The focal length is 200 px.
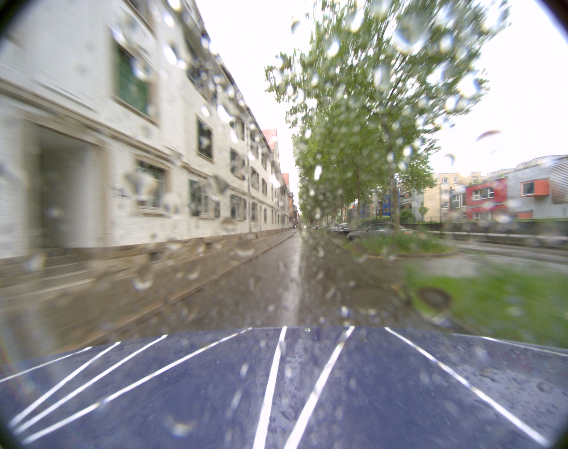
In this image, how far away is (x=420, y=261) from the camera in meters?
8.07

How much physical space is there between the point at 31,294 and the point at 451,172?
61.8m

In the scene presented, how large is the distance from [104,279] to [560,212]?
37017 millimetres

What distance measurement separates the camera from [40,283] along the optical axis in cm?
418

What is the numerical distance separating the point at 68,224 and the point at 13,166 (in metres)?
1.91

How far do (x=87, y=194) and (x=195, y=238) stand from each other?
13.8ft

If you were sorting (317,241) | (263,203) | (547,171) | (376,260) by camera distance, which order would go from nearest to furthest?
(376,260) → (317,241) → (263,203) → (547,171)

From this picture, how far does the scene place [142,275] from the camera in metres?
5.91

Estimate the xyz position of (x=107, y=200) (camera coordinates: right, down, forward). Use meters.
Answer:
(-4.49, -0.66, 5.06)

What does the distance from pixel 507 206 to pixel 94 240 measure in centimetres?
4076

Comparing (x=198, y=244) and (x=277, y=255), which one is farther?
(x=277, y=255)

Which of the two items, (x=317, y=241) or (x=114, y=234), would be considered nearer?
(x=114, y=234)

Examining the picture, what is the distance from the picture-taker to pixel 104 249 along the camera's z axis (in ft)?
16.2

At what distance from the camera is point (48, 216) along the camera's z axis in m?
5.16

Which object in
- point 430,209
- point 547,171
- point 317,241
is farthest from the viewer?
point 430,209

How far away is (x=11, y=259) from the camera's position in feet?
11.5

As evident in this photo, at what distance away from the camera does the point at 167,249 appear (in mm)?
6847

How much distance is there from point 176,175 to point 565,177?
115 ft

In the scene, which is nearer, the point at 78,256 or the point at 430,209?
the point at 78,256

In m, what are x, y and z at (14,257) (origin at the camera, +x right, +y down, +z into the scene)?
(-4.76, 0.54, 3.51)

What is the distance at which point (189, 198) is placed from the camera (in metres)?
8.35

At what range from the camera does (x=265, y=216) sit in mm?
21579

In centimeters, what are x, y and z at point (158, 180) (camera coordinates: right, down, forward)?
(-438, -159, 689)
